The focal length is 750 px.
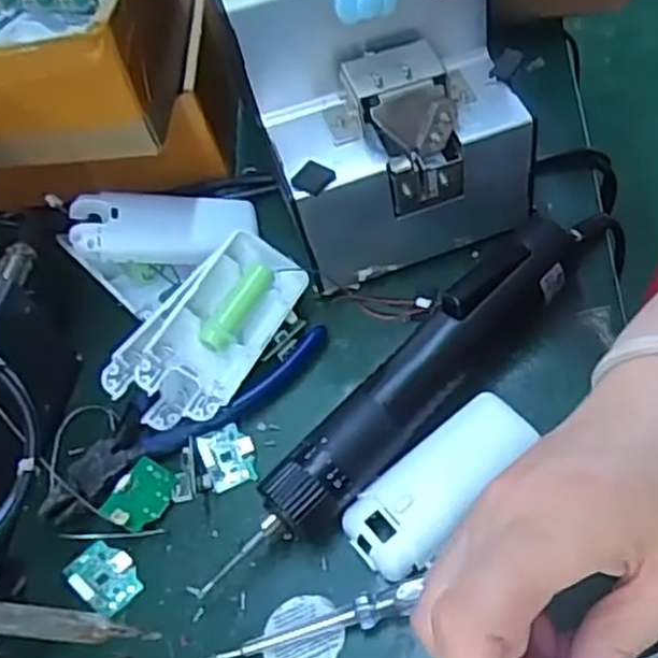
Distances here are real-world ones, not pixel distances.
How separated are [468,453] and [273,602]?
0.107 m

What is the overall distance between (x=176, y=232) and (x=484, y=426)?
0.668 ft

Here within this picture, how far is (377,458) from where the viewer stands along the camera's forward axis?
0.335 meters

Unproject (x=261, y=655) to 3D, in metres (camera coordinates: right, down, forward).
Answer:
(-0.026, 0.137, 0.318)

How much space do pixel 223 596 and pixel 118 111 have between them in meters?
0.227

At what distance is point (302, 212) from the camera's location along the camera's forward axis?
14.08 inches

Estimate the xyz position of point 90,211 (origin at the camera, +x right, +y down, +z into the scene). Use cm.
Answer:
(-12.1, -6.1, 42.5)

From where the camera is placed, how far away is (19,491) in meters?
0.315

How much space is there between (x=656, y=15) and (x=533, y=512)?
1.583 metres

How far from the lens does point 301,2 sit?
1.131 feet

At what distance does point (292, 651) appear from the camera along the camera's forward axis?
315mm

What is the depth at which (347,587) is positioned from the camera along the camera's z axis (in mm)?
325

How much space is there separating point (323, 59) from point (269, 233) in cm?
12.0

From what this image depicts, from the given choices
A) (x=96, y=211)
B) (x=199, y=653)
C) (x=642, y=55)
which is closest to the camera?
(x=199, y=653)

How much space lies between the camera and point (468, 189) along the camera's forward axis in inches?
15.00

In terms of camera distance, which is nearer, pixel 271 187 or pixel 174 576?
pixel 174 576

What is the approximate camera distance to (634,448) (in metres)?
0.214

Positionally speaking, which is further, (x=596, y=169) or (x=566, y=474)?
(x=596, y=169)

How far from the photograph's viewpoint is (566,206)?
16.88 inches

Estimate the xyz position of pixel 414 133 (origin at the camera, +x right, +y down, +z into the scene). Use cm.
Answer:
(4.2, -9.3, 35.7)

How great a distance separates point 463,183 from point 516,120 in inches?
1.60

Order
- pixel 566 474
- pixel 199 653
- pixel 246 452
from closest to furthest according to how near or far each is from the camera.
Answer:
pixel 566 474 < pixel 199 653 < pixel 246 452

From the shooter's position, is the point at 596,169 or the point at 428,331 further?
the point at 596,169
